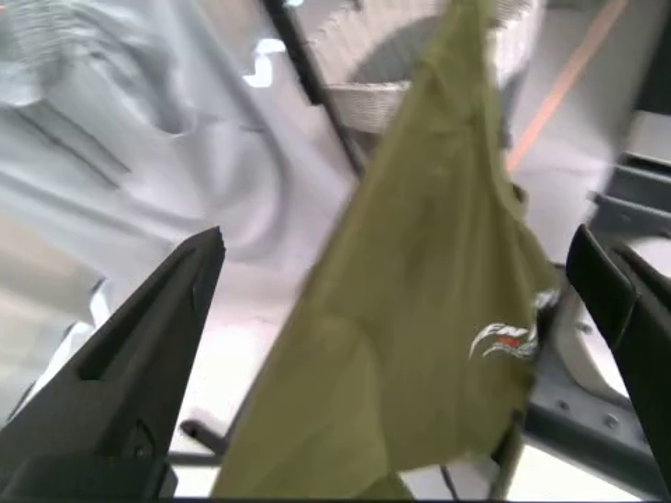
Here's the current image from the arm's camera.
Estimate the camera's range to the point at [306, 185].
Its depth is about 729 mm.
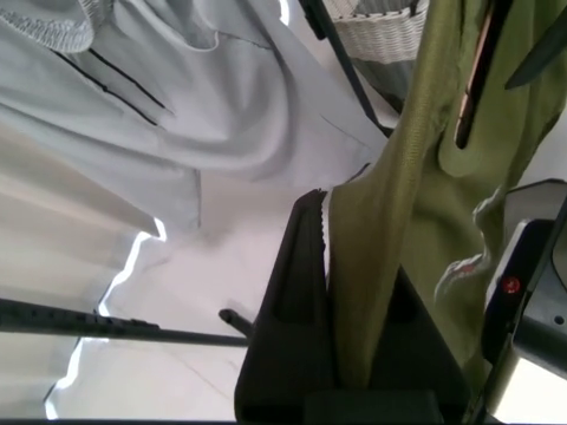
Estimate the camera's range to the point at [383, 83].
Its depth is about 999 mm.
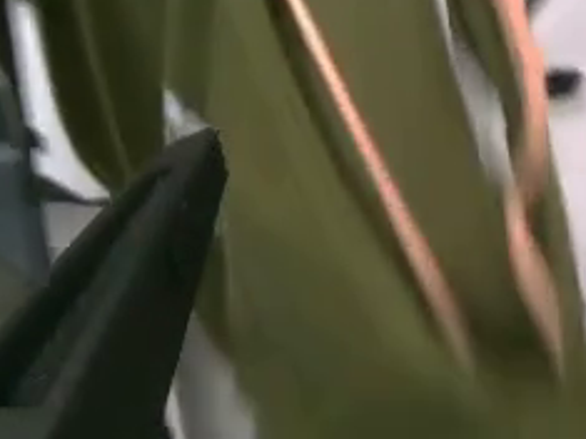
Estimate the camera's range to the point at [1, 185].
Its depth is about 356 mm.
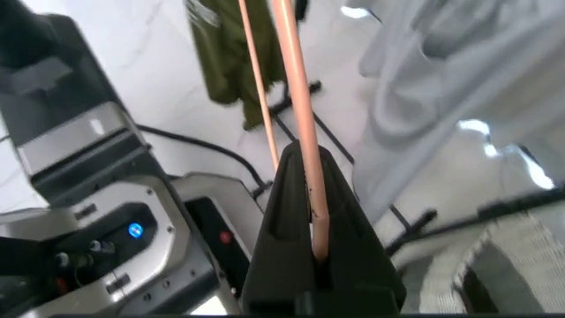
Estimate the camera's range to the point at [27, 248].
Its depth is about 298 mm.
